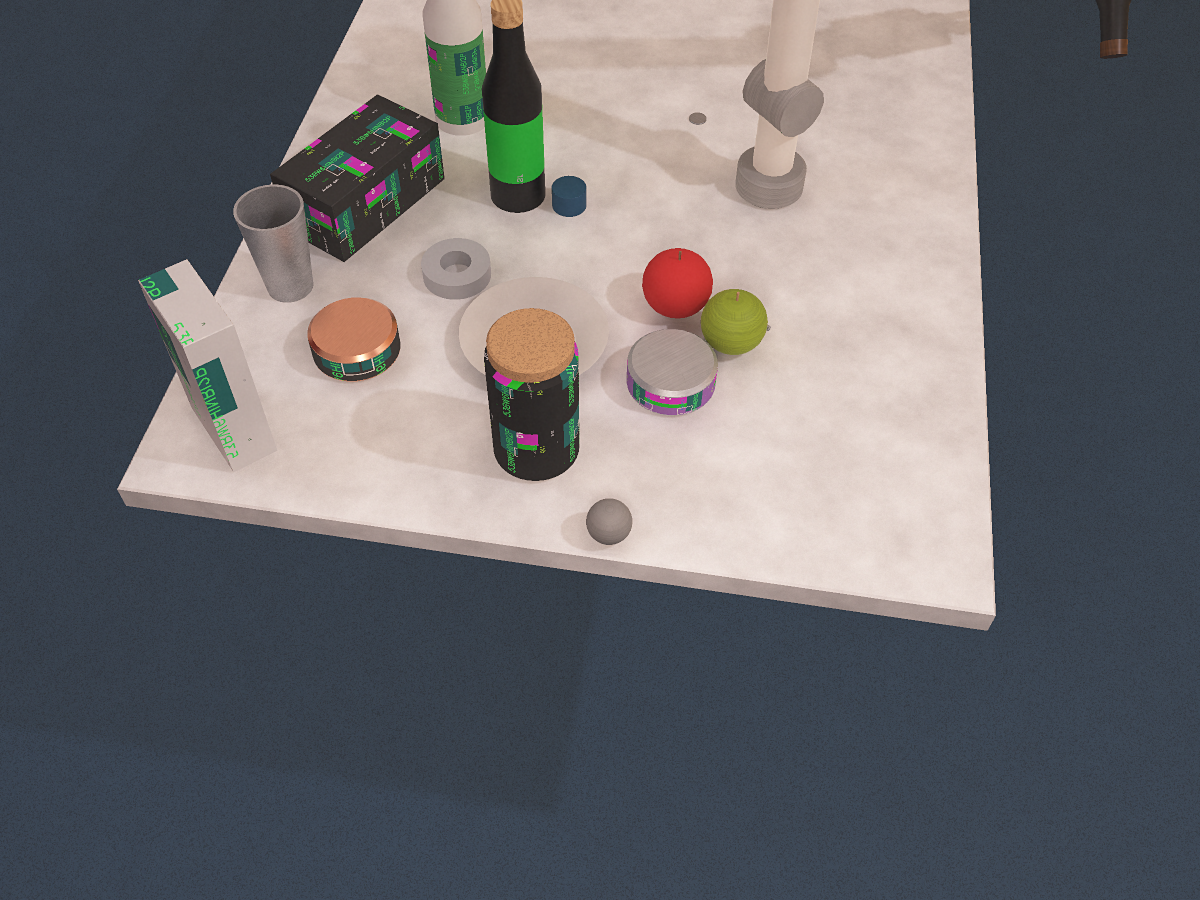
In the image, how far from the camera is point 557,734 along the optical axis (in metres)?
1.613

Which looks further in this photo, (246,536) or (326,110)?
(246,536)

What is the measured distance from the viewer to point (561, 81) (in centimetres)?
142.3

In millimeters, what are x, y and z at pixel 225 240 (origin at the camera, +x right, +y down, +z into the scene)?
(-692, -387, 2194)

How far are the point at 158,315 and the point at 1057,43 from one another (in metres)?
2.250

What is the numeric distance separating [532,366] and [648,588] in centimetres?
85.7

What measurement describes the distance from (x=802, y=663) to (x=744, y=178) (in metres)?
0.732

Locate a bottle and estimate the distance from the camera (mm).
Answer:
(513, 115), 1180 mm

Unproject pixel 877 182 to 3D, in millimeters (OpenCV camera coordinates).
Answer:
(308, -297, 1316)

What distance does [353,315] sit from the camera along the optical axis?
44.86 inches

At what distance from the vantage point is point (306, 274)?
1183 millimetres

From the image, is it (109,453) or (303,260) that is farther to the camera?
(109,453)

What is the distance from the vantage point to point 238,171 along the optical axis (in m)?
2.312

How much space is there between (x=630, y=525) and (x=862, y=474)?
22.5 cm

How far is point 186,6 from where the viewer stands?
2.649 meters

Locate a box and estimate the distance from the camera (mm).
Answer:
[364, 174], 1201 mm

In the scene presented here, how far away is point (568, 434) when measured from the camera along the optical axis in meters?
1.028

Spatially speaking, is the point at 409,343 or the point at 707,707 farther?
the point at 707,707

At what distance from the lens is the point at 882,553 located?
3.354ft
